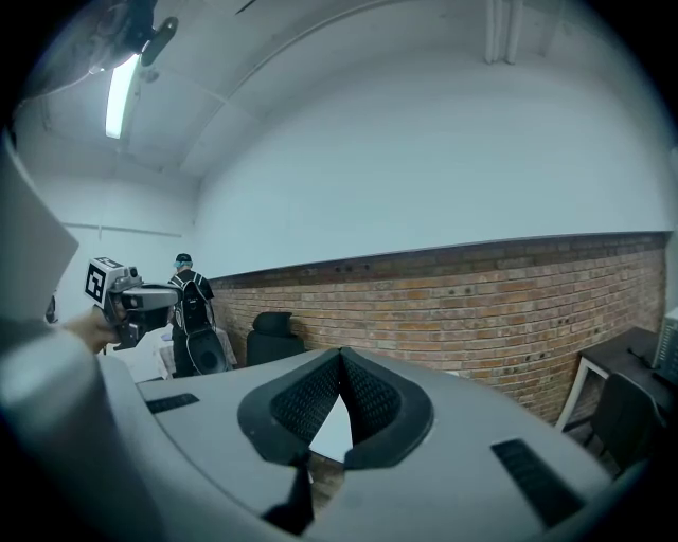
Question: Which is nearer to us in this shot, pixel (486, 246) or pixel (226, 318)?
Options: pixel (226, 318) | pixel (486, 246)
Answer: pixel (486, 246)

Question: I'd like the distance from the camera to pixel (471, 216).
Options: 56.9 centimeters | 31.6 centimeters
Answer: 56.9 centimeters

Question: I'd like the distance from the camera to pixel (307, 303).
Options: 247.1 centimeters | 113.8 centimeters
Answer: 113.8 centimeters

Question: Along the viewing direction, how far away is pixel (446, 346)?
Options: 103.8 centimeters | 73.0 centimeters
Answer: 73.0 centimeters

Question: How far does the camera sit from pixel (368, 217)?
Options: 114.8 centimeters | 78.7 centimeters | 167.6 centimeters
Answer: 78.7 centimeters

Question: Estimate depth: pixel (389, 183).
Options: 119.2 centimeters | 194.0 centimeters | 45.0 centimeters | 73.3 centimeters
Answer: 73.3 centimeters

